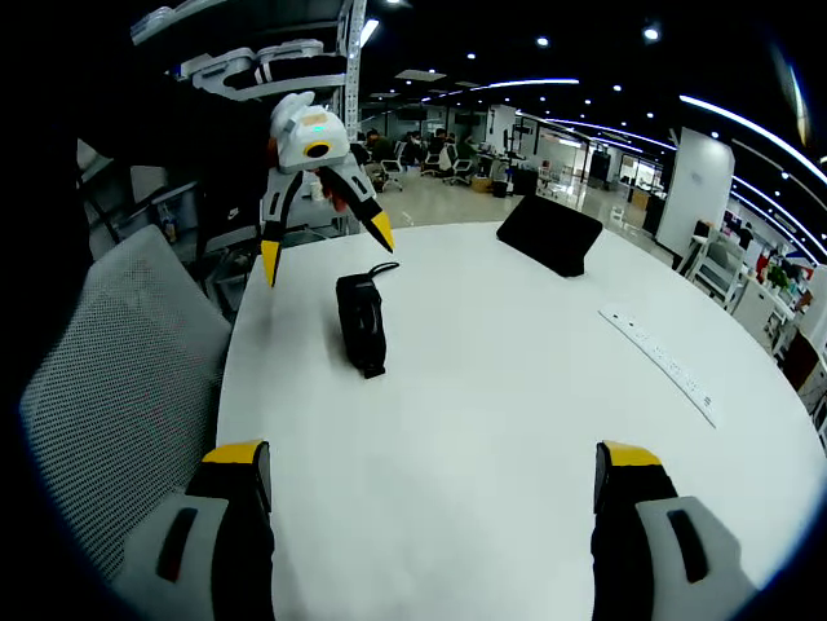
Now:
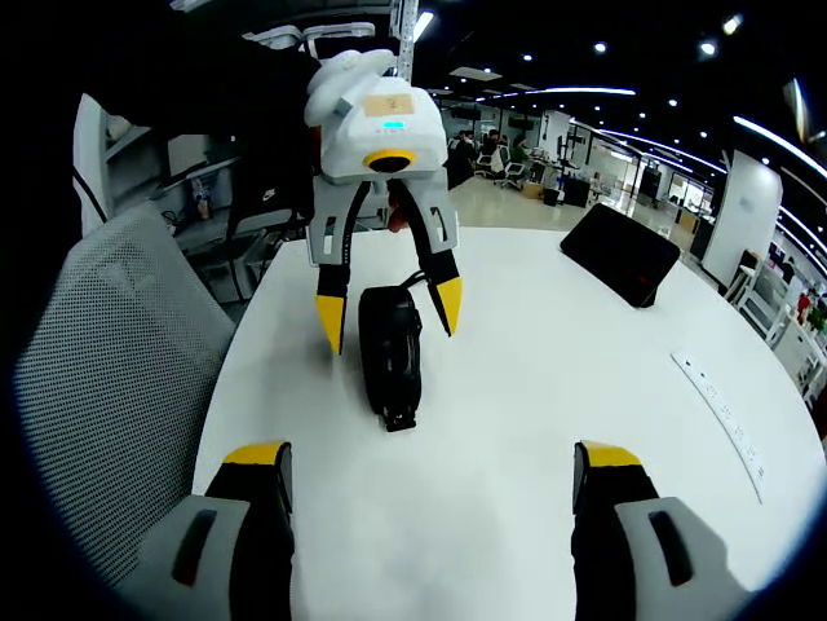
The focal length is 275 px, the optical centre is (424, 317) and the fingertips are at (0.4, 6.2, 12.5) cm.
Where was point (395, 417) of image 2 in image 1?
[368, 365]
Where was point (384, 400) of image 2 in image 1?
[360, 352]
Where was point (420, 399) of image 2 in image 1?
[386, 355]
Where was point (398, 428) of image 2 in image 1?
[371, 375]
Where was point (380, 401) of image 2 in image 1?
[357, 354]
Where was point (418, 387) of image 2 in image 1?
[383, 344]
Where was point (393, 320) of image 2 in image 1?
[361, 293]
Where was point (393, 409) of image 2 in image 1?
[366, 359]
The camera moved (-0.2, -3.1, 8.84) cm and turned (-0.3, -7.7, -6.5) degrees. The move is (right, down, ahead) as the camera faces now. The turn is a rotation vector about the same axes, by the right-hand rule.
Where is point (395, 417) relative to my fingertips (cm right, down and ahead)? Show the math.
Match in image 1: (368, 365)
Lens distortion: small
Corrected for the turn = (368, 365) rotated by (0.3, 7.7, 6.5) degrees = (401, 358)
Disparity in y = 358 - 417 = -59 px
Pixels from centre = 358 - 317 = 41 px
Depth = (focal length · move down - pixels from centre · move ahead) / disparity = (275 · (-3.1) - 41 · 8.84) / (-59) = (-852.5 - 362.44) / (-59) = -1214.94 / (-59) = 20.6 cm
Right of the camera ≈ -2.3 cm
Down from the camera ≈ 7.8 cm
From the fingertips = (right, down, depth) - fingertips = (-2.3, 7.8, 20.6) - (0.4, 6.2, 12.5) = (-2.7, 1.6, 8.1) cm
Between the fingers? no
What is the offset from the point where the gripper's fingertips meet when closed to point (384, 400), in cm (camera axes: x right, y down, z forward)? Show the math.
Match in image 1: (360, 352)
Lens distortion: small
Corrected for the turn = (360, 352) rotated by (0.3, 7.7, 6.5) degrees = (395, 345)
Disparity in y = 345 - 400 = -55 px
Pixels from centre = 345 - 317 = 28 px
Depth = (focal length · move down - pixels from centre · move ahead) / disparity = (275 · (-3.1) - 28 · 8.84) / (-55) = (-852.5 - 247.52) / (-55) = -1100.02 / (-55) = 20.0 cm
Right of the camera ≈ -3.0 cm
Down from the camera ≈ 6.3 cm
From the fingertips = (right, down, depth) - fingertips = (-3.0, 6.3, 20.0) - (0.4, 6.2, 12.5) = (-3.4, 0.1, 7.5) cm
Between the fingers? no
